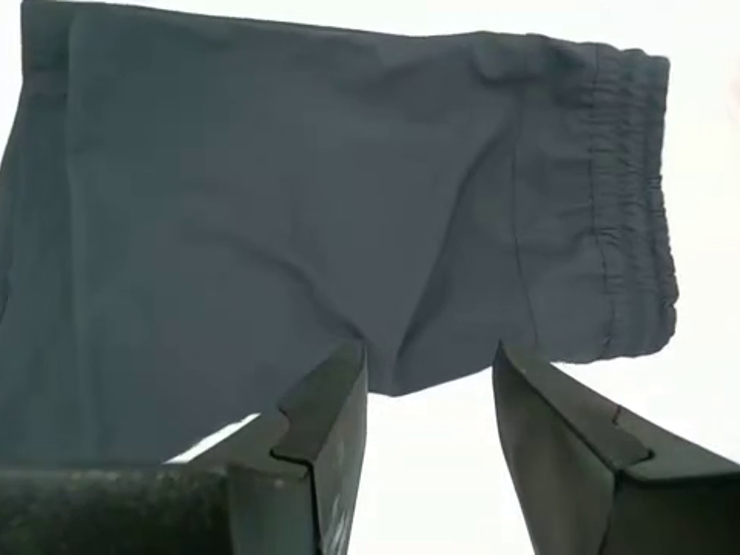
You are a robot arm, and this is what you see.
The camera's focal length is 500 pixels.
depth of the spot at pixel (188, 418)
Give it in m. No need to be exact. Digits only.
0.31

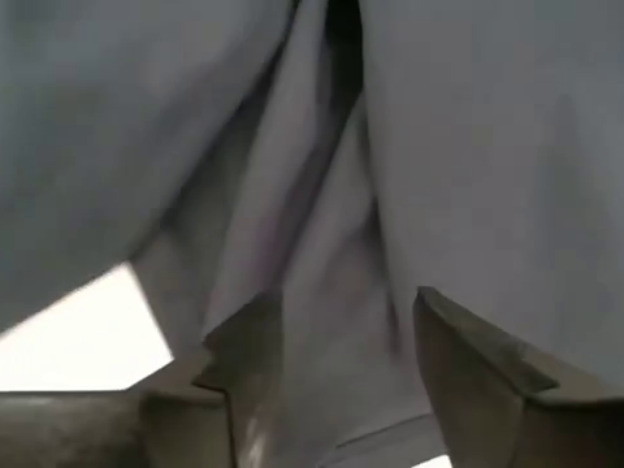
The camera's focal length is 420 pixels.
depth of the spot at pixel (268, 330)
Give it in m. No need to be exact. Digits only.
0.09

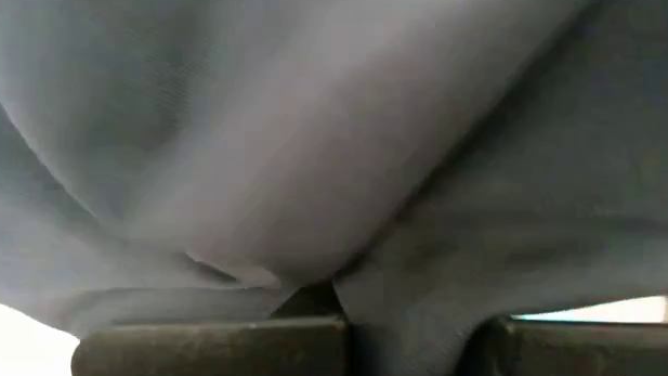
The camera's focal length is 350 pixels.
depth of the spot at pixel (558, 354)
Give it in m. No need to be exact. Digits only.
0.03

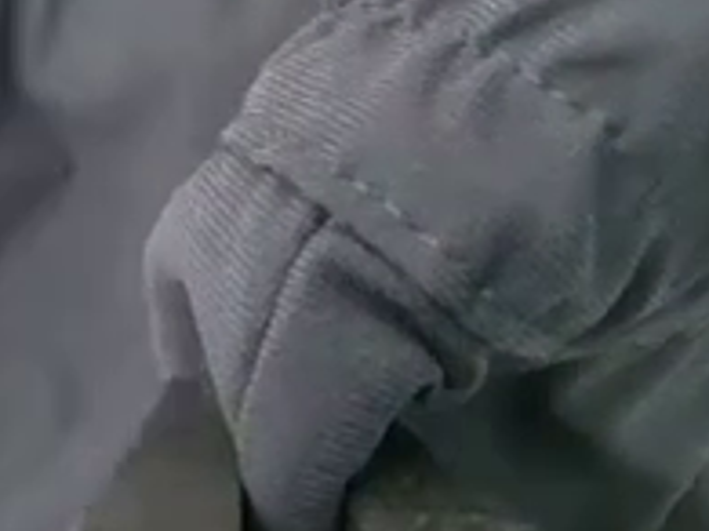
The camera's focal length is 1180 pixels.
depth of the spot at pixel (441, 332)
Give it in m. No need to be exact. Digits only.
0.09

